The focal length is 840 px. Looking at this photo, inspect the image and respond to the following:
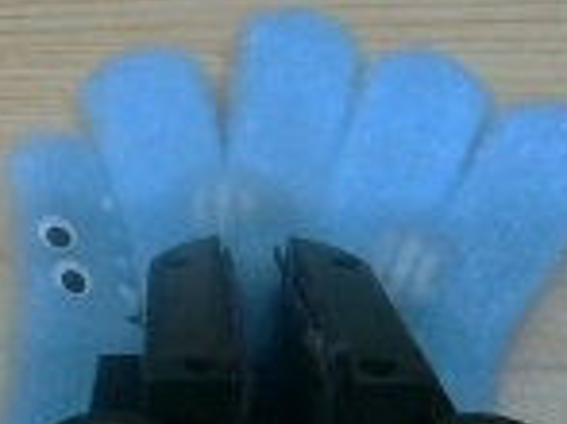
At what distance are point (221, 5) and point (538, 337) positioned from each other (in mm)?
82

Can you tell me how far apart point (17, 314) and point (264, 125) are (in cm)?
4.4

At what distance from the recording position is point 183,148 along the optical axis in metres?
0.119

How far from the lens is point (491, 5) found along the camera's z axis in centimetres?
15.7

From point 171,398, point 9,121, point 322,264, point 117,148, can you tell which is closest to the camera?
point 171,398

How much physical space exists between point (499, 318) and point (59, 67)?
8.7 cm

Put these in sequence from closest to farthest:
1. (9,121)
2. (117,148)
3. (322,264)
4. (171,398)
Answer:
1. (171,398)
2. (322,264)
3. (117,148)
4. (9,121)

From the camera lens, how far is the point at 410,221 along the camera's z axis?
0.358 feet

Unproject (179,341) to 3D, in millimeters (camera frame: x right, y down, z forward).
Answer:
(-10, 13, 80)

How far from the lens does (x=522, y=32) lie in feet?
0.502

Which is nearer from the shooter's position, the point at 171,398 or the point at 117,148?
the point at 171,398

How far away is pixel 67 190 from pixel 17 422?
0.107ft

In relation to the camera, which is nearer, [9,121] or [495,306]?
[495,306]

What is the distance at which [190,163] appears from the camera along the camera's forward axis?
0.117 m

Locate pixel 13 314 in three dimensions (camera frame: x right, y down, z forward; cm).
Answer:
(-3.6, 1.4, 10.9)

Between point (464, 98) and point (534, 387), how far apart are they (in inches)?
1.61

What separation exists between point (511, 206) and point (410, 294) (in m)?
0.019

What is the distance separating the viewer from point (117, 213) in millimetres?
111

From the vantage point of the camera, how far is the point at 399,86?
0.127 m

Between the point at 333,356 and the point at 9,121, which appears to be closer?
the point at 333,356

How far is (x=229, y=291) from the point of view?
0.090 metres

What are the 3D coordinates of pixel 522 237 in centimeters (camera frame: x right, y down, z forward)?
(2.8, 0.3, 10.6)

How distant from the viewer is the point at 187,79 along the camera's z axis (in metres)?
0.130
